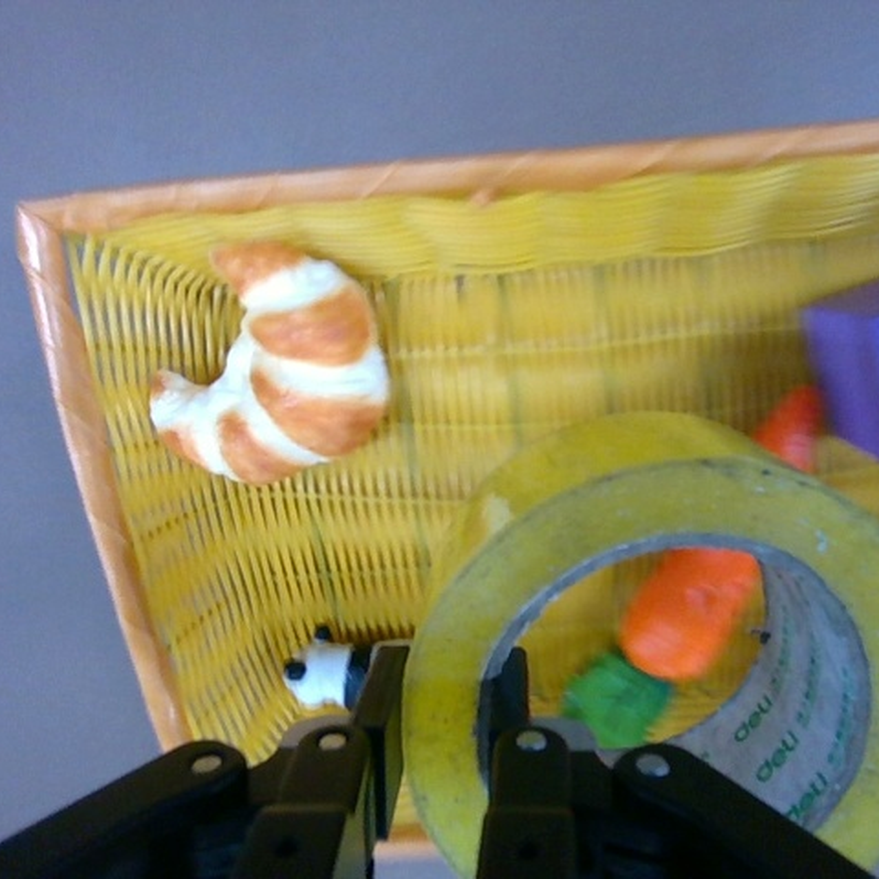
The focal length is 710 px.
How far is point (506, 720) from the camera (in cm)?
12.9
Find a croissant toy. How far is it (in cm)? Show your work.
Position in the image: (275, 379)
Endpoints: (233, 480), (332, 261)
Size in the image = sqrt((332 - 233)^2 + (480 - 261)^2) = 240 px
Physical size: about 9.6 cm
Depth = focal length * physical size / size in the image = 710 * 9.6 / 240 = 28.4 cm
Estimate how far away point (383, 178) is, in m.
0.238
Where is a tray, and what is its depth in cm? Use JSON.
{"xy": [85, 422], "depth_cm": 26.3}
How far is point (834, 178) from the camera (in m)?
0.248
